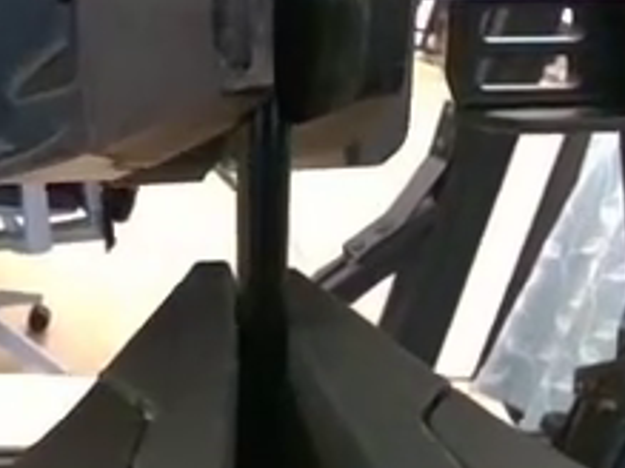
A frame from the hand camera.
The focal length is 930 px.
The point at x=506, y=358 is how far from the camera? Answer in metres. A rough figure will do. The camera is 2.75 m from the point at x=506, y=358.
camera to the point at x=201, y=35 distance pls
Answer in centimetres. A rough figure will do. Close to 8 cm.
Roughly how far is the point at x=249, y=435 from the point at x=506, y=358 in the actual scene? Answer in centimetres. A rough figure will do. Straight line: 273 cm.
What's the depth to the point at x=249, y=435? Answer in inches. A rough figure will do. The depth is 4 in.
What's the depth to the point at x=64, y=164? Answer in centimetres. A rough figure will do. Roughly 11 cm from the viewpoint.
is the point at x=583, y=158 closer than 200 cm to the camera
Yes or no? no
